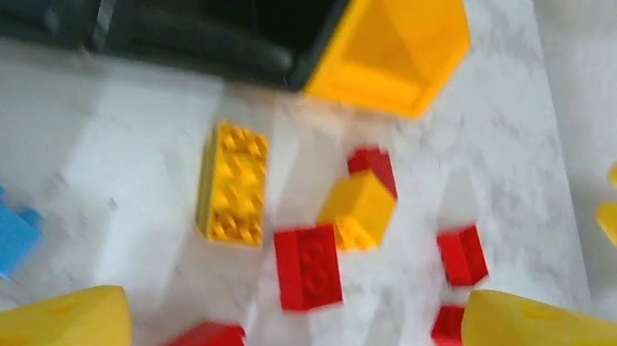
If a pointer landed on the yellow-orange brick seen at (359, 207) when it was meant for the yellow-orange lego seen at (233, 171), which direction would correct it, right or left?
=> left
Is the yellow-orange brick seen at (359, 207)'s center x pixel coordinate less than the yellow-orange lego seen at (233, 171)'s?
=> no
